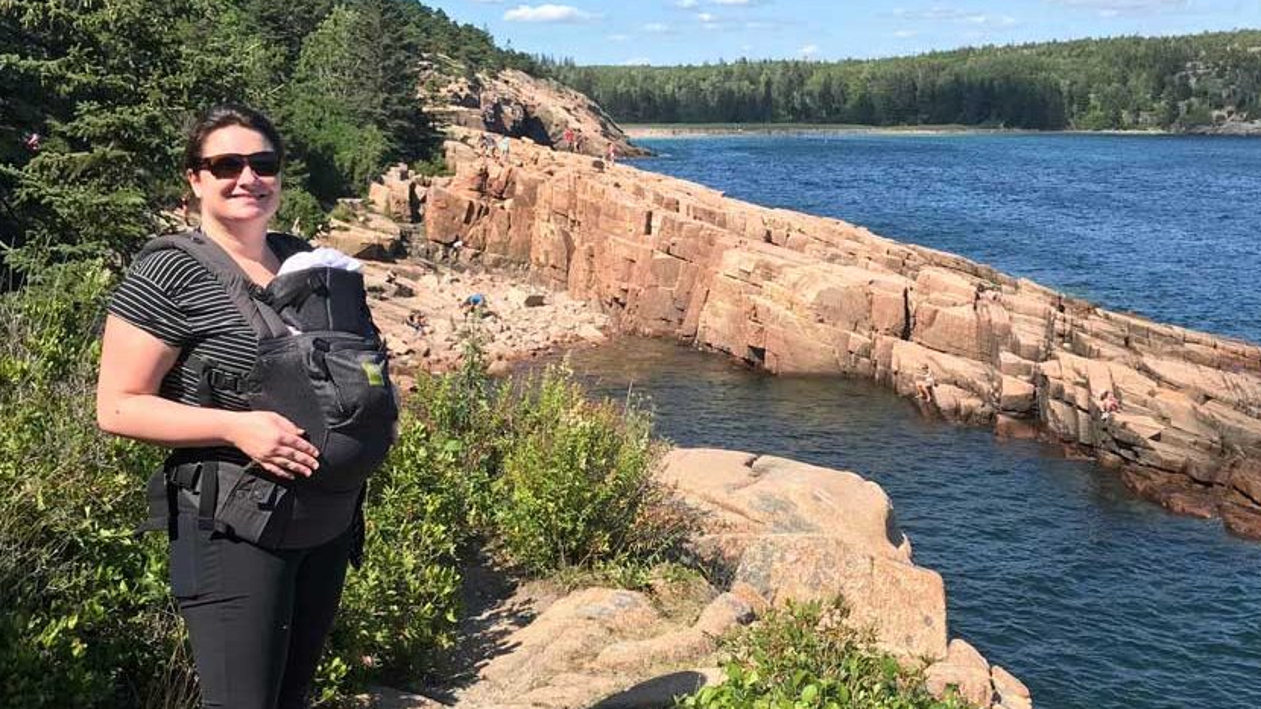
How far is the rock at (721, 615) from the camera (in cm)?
655.1
